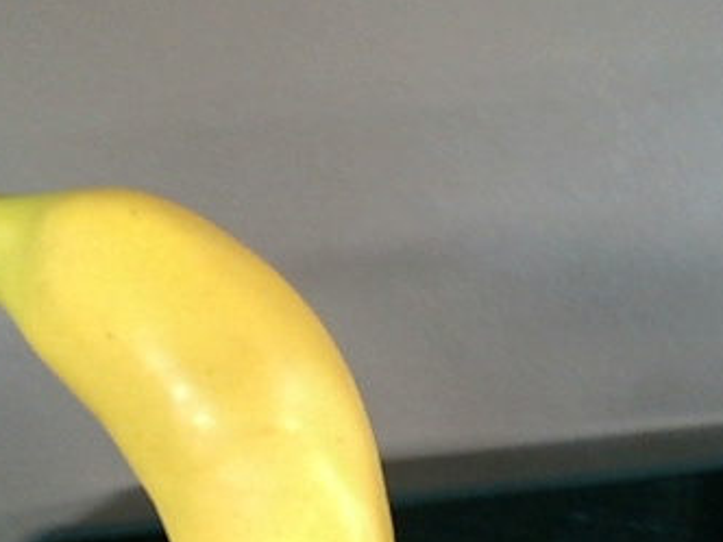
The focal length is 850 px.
Pixel [449, 3] vs pixel [123, 347]: how much deeper into the scene is the first? Round it.
Pixel [449, 3] is farther by 24 cm.

Pixel [456, 453] vs pixel [266, 388]: how much deeper into the scene is the first? Round it.
Pixel [456, 453] is farther by 23 cm.

how far pixel [123, 347] from pixel [142, 90]
Round it.
Roughly 25 cm in a straight line.

how much farther is pixel [142, 90] compared to pixel [268, 312]
Round it.
22 cm more distance.

Depth estimate for pixel [51, 90], please. Round it.
About 35 cm from the camera.

Please estimate how far pixel [456, 453] lies from pixel [268, 312]. Round it.
24 cm or so.

Judging from the image, how far is pixel [266, 388] from pixel [449, 3]? Round it.
It comes to 28 cm.

